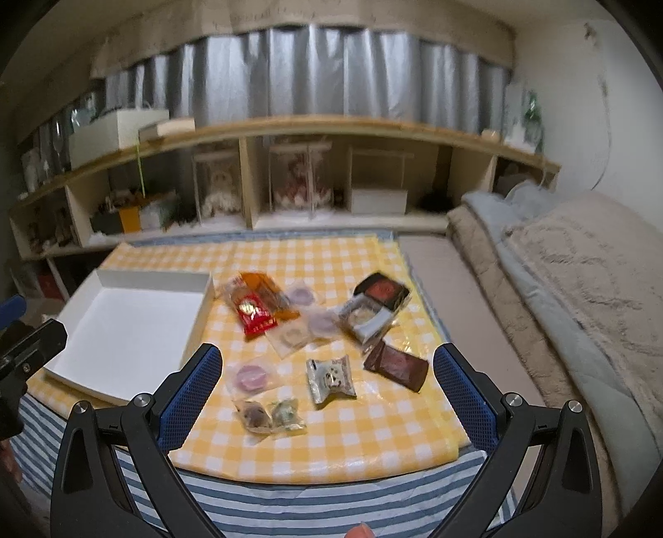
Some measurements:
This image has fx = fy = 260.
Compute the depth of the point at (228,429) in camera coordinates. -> About 24 centimetres.
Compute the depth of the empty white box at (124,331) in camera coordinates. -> About 33 centimetres.
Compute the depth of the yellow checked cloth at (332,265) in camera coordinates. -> About 51 centimetres.
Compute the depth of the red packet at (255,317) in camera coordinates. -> About 37 centimetres.
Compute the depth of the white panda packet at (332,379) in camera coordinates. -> About 29 centimetres.
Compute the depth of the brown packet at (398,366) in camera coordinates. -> About 32 centimetres.
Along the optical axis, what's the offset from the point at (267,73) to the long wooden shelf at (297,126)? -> About -14 centimetres.
